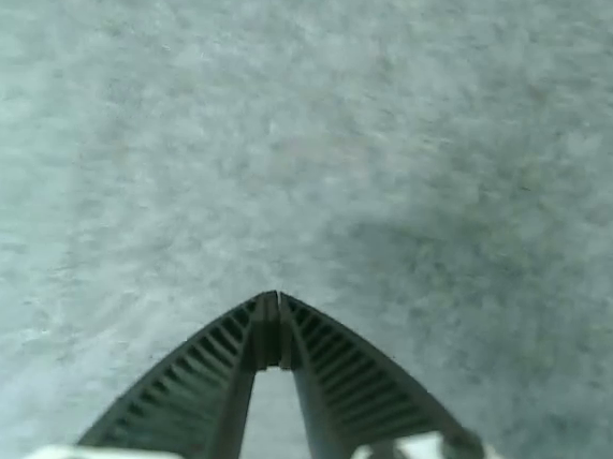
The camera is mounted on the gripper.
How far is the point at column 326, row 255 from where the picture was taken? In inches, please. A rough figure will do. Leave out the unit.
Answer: 8
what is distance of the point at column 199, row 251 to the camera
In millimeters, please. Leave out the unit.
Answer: 219
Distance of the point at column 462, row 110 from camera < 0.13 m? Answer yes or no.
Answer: no
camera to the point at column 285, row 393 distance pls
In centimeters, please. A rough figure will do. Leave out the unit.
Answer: 20
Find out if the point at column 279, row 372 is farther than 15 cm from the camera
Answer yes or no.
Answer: yes
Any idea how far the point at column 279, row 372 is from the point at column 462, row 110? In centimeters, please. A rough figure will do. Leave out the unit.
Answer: 14
